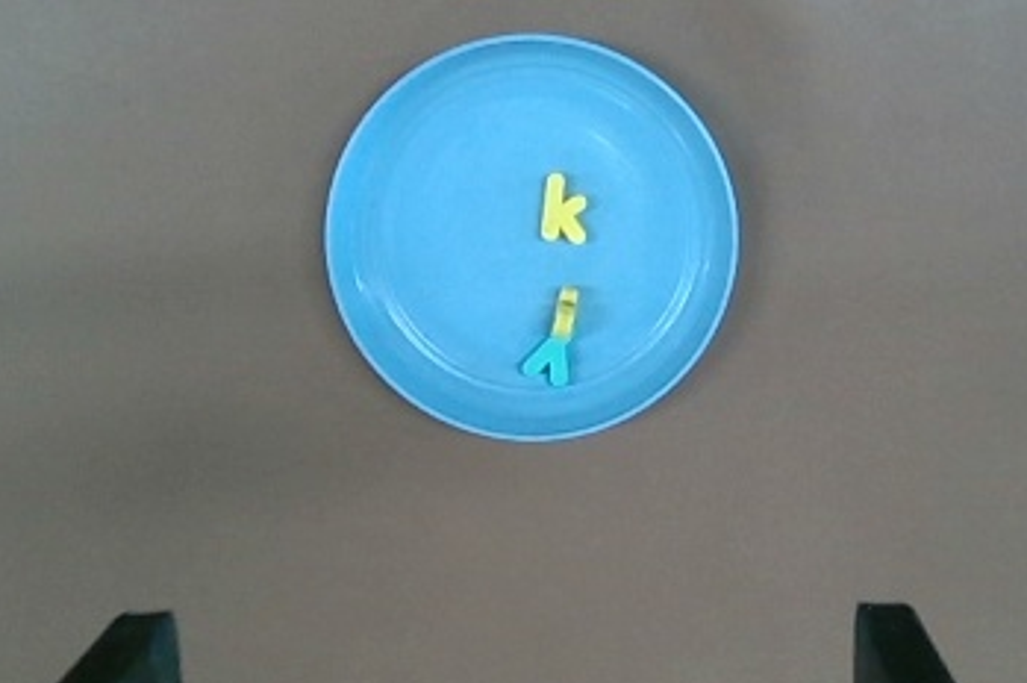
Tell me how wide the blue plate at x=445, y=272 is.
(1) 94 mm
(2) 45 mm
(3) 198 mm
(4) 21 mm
(3) 198 mm
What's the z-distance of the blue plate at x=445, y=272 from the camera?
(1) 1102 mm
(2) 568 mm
(2) 568 mm
